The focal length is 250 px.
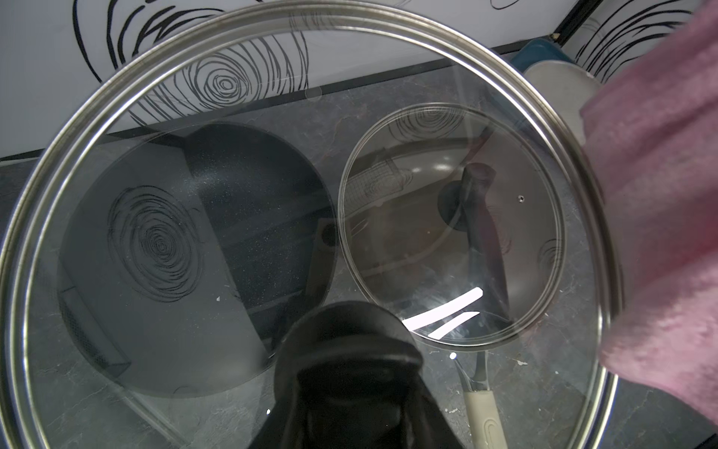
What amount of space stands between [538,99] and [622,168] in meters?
0.05

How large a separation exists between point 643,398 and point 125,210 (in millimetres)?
773

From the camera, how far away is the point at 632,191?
0.11 metres

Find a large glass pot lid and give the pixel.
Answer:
(249, 128)

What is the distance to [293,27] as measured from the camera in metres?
0.13

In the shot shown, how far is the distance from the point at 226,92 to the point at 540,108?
0.49m

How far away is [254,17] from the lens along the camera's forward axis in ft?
0.40

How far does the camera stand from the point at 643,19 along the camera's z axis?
48.6cm

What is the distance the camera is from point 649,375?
9.5 cm

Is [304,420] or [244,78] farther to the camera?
[244,78]

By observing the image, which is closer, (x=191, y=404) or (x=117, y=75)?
(x=117, y=75)

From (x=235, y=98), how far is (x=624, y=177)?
0.54 m

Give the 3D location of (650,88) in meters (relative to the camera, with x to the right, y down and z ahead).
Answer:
(0.113, -0.050, 0.097)

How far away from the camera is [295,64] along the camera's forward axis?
1.495ft

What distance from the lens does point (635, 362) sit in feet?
0.31

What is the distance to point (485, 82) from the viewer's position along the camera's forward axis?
5.63 inches

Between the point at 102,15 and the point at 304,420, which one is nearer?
the point at 304,420

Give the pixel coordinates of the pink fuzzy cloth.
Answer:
(660, 195)

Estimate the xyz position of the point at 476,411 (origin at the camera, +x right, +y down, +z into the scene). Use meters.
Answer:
(0.127, 0.183, 0.266)
